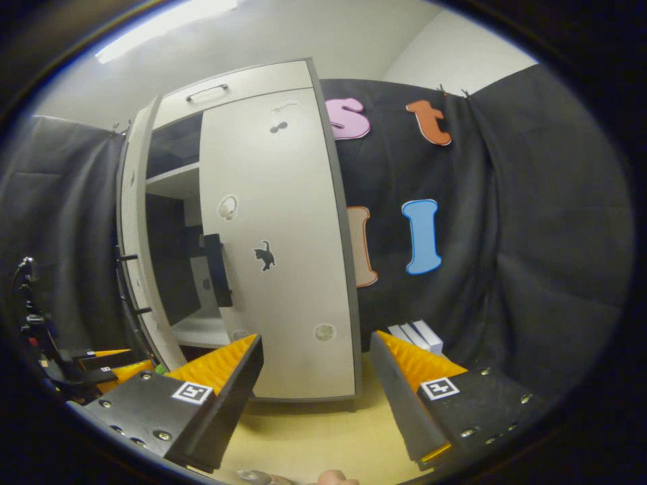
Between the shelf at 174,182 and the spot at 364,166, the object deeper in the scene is the spot at 364,166.
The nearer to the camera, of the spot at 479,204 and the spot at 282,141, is the spot at 282,141.
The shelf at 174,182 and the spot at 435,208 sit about seventy-four centimetres from each other.
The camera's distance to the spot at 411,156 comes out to sixty-two centimetres.
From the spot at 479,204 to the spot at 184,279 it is ninety-nine centimetres.
